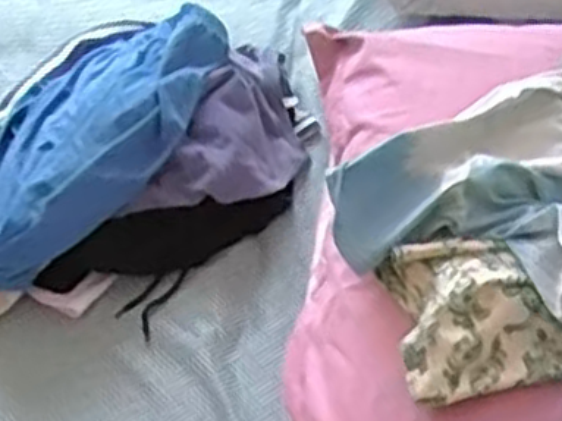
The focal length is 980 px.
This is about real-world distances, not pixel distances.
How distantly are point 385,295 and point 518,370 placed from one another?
0.434 ft

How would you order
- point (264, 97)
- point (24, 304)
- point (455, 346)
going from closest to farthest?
point (455, 346)
point (24, 304)
point (264, 97)

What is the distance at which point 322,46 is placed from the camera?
1.066 m

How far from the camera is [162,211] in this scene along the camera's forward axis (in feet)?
3.766

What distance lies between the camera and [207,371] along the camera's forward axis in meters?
1.088

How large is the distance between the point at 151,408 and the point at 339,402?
1.195 feet

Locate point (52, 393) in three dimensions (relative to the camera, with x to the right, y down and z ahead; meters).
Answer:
(-0.247, 0.198, 1.108)

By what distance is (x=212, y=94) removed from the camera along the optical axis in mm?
1205

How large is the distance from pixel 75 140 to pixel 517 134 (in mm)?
525

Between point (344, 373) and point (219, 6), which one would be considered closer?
point (344, 373)

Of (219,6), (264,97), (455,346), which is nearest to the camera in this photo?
(455,346)

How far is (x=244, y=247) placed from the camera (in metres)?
1.184

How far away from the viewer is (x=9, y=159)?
114.4 cm

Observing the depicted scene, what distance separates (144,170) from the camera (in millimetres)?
1127

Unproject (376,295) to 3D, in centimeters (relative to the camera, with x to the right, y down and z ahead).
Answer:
(7.8, 6.9, 80.3)

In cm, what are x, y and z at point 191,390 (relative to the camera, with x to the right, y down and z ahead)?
(-9.5, 19.2, 107.9)

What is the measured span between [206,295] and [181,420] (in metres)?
0.159

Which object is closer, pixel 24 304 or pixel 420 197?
pixel 420 197

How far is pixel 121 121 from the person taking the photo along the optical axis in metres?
1.148

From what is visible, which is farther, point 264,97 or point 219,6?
point 219,6

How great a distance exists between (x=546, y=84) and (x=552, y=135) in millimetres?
44

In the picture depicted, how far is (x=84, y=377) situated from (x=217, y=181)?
26.2 centimetres

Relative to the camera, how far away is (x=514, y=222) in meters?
0.749
